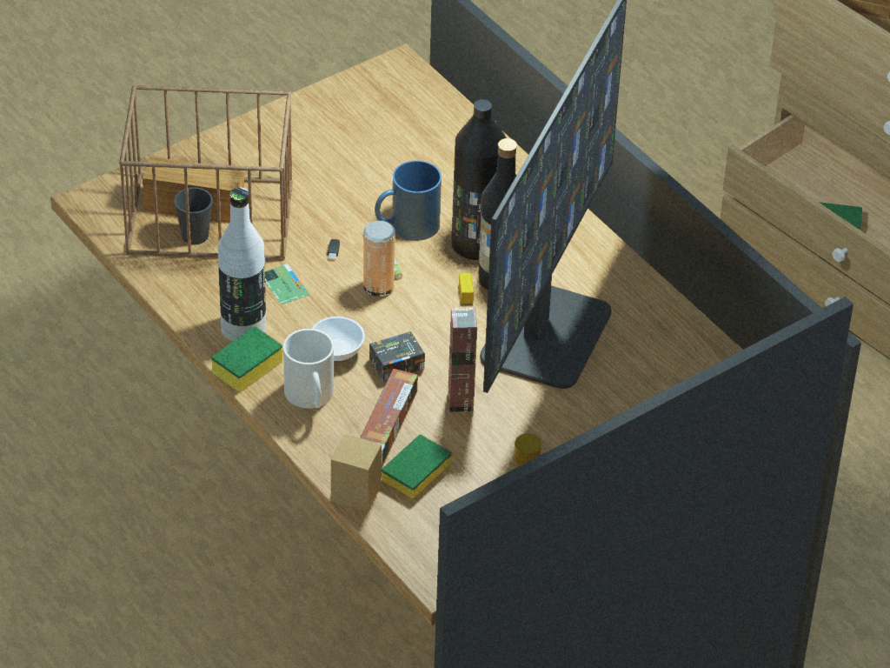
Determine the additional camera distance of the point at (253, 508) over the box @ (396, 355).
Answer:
0.77 m.
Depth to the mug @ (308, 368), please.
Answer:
4.61 m.
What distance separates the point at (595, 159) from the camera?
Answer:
4.77 m.
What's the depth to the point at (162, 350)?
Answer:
5.78 m.
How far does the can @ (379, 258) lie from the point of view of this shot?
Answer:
4.80 m.
